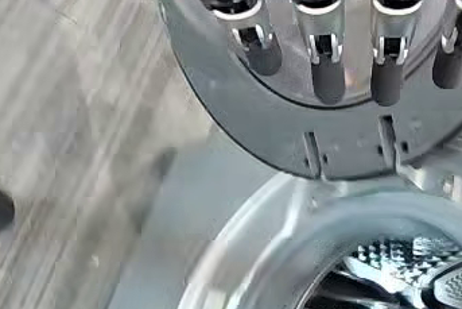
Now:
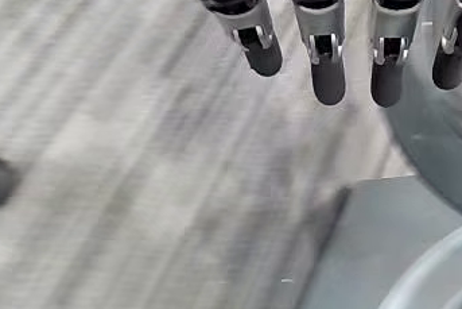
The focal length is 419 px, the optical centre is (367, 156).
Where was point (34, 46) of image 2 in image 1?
out of view
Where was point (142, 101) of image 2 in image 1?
out of view
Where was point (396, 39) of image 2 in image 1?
on the gripper
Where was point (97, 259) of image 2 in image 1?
out of view
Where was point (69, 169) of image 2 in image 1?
out of view
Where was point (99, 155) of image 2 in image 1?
out of view
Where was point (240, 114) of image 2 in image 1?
[4, 69]
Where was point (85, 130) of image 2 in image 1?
out of view
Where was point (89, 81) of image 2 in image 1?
out of view
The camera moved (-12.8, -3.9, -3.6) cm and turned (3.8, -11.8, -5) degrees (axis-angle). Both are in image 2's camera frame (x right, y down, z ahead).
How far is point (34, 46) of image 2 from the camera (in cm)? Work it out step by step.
Match in image 1: out of view, so can't triangulate
Estimated depth ≈ 47.3 cm
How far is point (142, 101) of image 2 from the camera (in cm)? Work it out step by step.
Match in image 1: out of view, so can't triangulate
Estimated depth ≈ 54.6 cm
